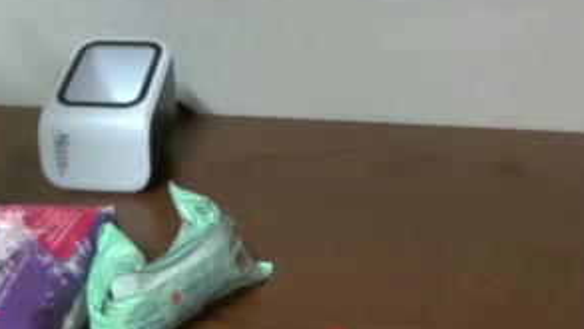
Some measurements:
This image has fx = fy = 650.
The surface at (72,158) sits 48.0cm from the camera.
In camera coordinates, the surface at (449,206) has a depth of 47.4cm.
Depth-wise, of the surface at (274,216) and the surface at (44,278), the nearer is the surface at (44,278).
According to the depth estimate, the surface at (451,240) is 43.3cm from the camera.
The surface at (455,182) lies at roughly 50.5cm from the camera.
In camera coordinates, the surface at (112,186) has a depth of 48.7cm.
